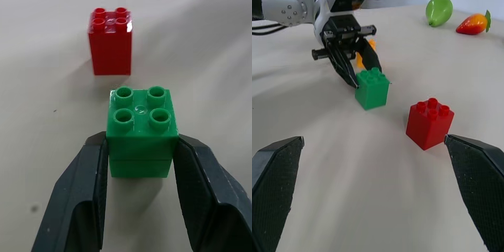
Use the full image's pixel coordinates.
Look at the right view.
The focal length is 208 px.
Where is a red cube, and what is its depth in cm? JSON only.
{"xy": [429, 123], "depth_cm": 19.6}
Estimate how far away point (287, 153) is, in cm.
8.3
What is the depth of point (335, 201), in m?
0.170
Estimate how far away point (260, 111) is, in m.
0.271
